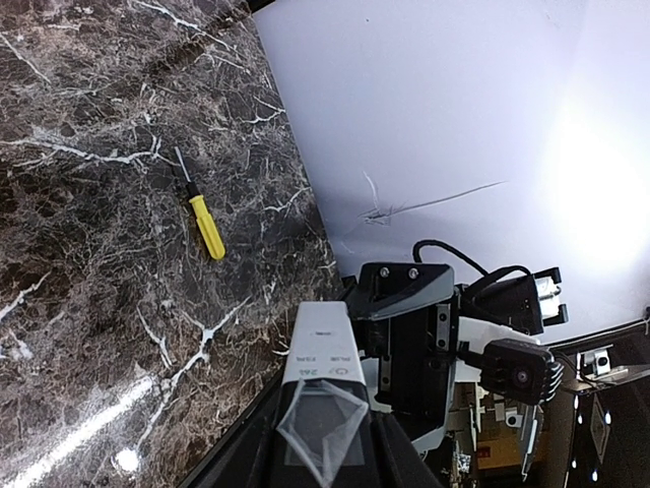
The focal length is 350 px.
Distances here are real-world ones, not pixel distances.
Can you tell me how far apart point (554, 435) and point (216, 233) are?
17.966 feet

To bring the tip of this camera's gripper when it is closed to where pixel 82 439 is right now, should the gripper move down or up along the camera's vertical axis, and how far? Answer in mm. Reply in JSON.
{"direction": "down", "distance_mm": 109}

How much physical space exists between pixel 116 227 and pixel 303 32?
0.666 metres

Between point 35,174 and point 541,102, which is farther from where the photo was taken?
point 541,102

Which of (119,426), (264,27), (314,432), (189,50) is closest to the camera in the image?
(314,432)

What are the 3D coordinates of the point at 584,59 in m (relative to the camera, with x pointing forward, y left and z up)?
(0.507, -0.563, 0.390)

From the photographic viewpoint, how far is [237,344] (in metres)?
0.423

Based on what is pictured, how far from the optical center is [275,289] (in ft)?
1.748

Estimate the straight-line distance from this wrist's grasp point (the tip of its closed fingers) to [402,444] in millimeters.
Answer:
28

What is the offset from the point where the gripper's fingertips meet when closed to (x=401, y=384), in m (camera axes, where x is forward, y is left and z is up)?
(0.156, -0.063, -0.053)

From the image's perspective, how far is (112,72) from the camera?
31.9 cm

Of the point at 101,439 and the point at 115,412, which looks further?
the point at 115,412

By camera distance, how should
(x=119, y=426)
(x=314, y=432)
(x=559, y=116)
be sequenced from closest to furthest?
(x=314, y=432) < (x=119, y=426) < (x=559, y=116)

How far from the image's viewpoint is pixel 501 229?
67.8cm

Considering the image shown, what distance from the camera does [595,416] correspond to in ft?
10.248

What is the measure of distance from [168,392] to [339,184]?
59.7cm

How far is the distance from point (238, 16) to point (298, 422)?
757 mm

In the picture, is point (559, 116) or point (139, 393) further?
point (559, 116)

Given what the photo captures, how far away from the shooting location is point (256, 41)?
0.659 m

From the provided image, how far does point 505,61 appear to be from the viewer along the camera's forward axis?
0.581m

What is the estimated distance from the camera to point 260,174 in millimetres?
566

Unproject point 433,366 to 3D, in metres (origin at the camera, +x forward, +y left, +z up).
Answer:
(0.230, -0.083, -0.087)

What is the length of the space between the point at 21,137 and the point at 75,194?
0.077 meters

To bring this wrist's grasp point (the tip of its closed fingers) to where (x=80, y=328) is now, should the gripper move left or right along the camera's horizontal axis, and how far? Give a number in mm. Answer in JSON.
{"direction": "left", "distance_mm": 205}

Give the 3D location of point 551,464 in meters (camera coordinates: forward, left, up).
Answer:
(3.446, -3.318, -3.078)

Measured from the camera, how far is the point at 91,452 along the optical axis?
21.7 cm

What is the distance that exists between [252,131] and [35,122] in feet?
1.241
